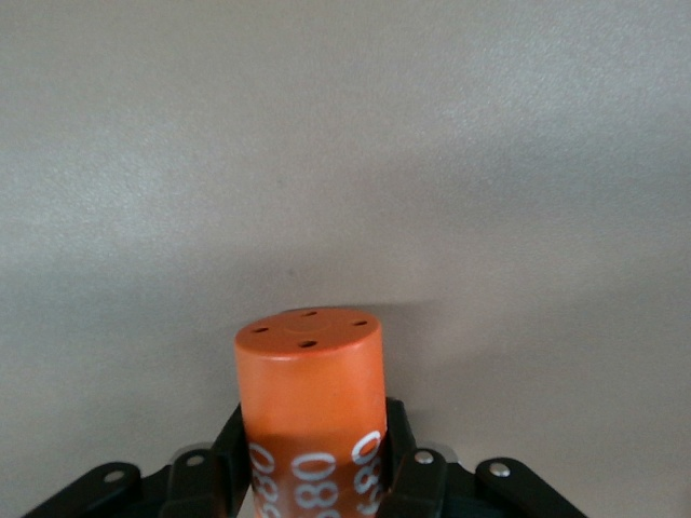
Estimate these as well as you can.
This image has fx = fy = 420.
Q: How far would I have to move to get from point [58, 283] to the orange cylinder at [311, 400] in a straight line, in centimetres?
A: About 10.6 centimetres.
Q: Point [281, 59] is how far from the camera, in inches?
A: The camera is 5.4 inches from point [281, 59].
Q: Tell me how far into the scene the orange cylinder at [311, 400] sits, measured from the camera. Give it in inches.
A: 4.5 inches from the camera.
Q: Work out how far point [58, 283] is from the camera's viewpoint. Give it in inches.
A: That's 5.9 inches.
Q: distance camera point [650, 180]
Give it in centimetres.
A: Point [650, 180] sits about 14.3 centimetres away.
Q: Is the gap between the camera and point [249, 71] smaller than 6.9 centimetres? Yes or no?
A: no
